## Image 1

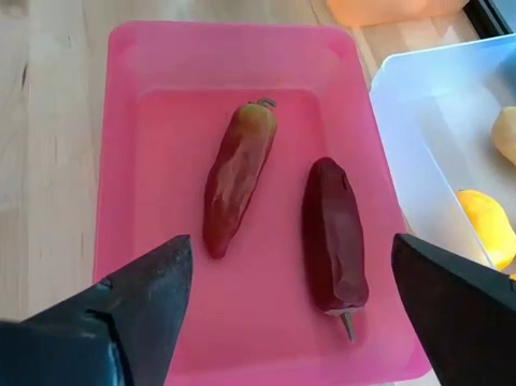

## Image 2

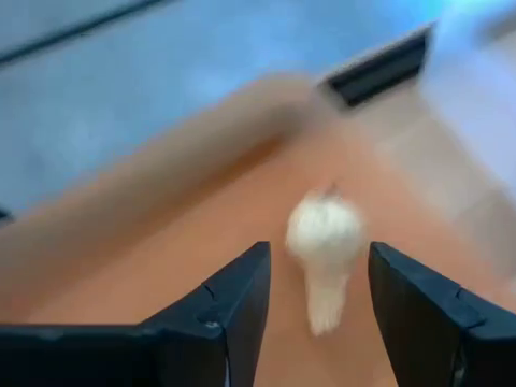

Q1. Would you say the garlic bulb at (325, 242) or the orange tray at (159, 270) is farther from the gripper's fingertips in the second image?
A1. orange tray

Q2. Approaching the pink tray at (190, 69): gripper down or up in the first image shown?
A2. up

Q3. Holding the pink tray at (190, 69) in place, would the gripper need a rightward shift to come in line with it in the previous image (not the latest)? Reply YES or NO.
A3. NO.

